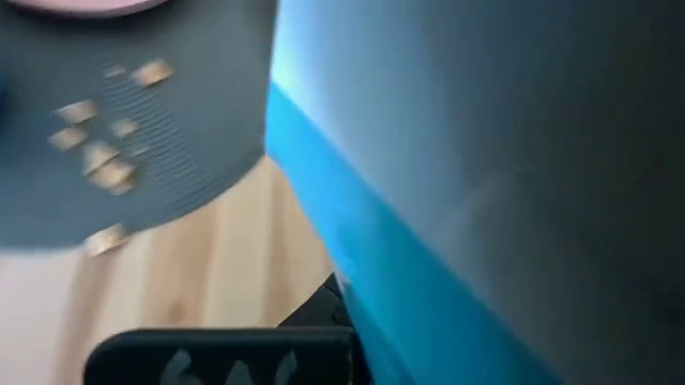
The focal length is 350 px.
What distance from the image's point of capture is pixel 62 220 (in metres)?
0.249

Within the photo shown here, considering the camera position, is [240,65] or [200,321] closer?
[200,321]

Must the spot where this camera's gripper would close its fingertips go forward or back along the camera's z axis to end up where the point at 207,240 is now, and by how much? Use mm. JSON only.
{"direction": "forward", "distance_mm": 163}

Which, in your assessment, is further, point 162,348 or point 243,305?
point 243,305

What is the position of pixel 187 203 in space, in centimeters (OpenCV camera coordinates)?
(-12.6, 0.6, 27.7)

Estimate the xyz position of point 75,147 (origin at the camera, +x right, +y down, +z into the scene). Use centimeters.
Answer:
(-20.9, -3.8, 26.6)

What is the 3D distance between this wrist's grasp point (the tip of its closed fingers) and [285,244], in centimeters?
19.0

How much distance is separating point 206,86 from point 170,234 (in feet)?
0.449

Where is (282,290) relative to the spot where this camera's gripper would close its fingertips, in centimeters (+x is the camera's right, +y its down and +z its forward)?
(-6.1, 5.6, 16.7)

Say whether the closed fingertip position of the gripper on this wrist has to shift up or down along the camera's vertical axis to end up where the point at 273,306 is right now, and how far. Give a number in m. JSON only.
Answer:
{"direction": "down", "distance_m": 0.067}

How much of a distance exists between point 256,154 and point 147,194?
92mm

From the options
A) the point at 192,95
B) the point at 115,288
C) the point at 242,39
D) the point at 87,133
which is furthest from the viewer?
the point at 242,39

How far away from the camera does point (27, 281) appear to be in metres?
0.234

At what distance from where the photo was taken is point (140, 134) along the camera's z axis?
0.927 feet

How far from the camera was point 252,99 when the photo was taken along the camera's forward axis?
1.051 feet

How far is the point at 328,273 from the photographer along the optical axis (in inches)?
11.48

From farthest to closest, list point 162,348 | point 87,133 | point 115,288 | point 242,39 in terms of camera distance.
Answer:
1. point 242,39
2. point 87,133
3. point 115,288
4. point 162,348

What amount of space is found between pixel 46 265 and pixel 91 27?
8.11 inches

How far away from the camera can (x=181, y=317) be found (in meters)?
0.252

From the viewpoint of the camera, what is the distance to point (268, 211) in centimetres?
29.3

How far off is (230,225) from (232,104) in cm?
11.2

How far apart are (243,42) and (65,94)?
0.156 meters

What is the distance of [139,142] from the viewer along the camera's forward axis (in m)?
0.280

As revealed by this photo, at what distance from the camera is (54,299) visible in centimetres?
23.5

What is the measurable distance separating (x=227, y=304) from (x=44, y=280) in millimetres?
123

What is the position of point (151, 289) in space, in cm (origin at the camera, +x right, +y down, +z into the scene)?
(-14.2, 6.8, 25.2)

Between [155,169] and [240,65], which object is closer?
[155,169]
